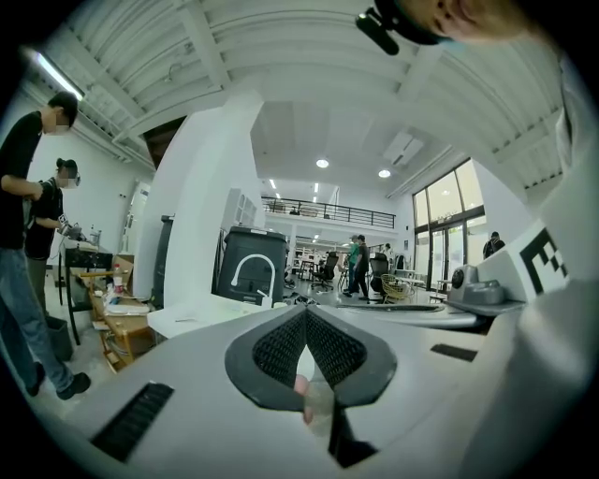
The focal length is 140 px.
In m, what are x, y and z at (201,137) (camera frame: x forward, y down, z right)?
(1.173, -1.108, -1.115)

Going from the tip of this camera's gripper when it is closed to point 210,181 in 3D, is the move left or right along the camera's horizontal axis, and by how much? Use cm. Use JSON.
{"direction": "left", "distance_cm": 55.8}

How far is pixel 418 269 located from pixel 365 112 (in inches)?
240.53

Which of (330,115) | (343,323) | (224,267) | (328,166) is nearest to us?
(343,323)

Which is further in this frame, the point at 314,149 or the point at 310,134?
the point at 314,149

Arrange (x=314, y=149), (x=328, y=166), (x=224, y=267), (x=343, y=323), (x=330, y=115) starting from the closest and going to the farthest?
(x=343, y=323)
(x=224, y=267)
(x=330, y=115)
(x=314, y=149)
(x=328, y=166)

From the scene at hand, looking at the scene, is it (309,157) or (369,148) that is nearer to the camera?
(369,148)

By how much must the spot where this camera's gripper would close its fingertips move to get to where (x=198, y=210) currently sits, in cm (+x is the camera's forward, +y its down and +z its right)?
(57.7, -21.0, -59.3)

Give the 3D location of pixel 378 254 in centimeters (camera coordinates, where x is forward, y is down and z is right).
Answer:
(284.1, 37.8, 166.0)

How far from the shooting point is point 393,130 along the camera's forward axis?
3602mm

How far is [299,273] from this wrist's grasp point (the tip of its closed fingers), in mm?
4598

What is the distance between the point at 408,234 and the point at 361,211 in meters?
2.372

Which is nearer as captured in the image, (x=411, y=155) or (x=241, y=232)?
(x=241, y=232)

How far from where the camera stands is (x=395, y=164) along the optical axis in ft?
14.991

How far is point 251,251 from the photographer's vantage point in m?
1.118

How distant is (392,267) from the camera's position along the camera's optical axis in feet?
17.563

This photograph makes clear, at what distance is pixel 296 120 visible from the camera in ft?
13.661

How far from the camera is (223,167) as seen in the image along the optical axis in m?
0.814

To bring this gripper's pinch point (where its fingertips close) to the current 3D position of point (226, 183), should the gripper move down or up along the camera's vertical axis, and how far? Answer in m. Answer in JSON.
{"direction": "up", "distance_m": 0.439}

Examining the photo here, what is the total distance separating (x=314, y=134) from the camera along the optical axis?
15.111ft

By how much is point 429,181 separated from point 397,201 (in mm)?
1897

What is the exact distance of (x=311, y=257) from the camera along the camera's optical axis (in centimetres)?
527.5

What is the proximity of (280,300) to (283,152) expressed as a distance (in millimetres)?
6099

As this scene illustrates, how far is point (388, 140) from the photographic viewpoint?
158.31 inches

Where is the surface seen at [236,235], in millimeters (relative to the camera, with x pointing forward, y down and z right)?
(1112, -20, -549)

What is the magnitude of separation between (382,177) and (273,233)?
6.485 meters

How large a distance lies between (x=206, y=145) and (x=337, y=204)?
19.999 feet
